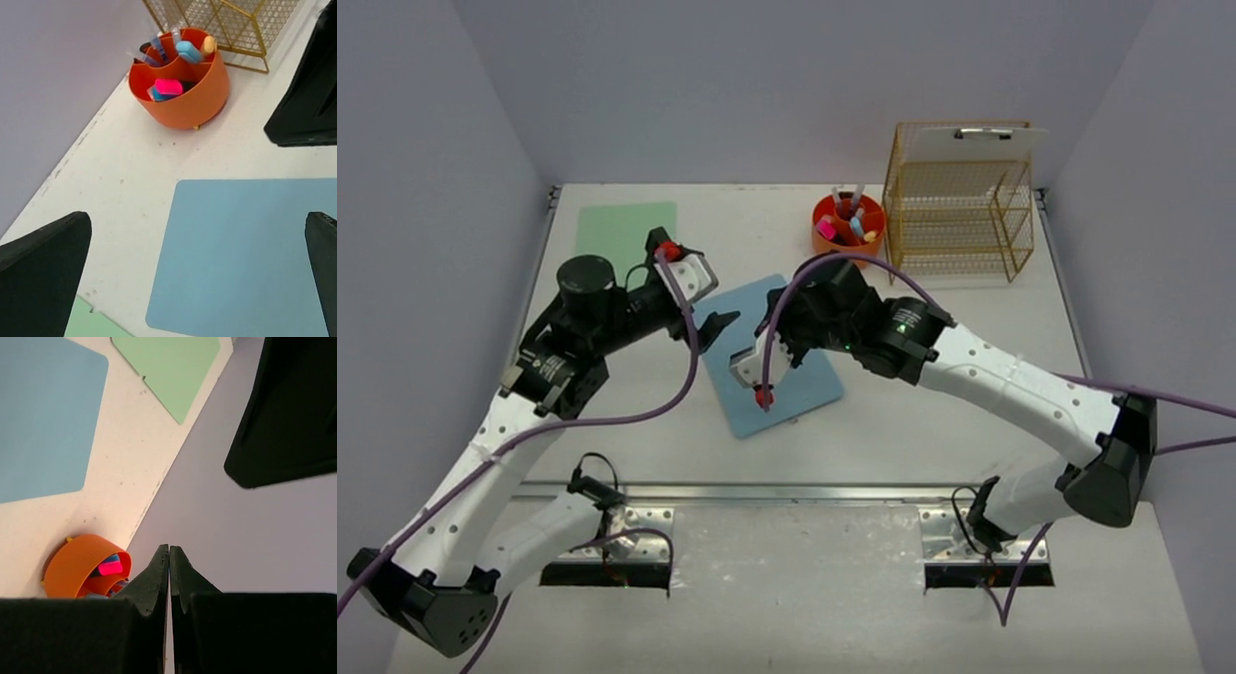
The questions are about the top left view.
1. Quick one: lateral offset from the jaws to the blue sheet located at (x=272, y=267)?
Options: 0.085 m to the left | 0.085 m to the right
0.085 m to the right
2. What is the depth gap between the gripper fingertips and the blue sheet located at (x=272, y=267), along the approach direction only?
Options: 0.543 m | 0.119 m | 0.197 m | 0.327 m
0.119 m
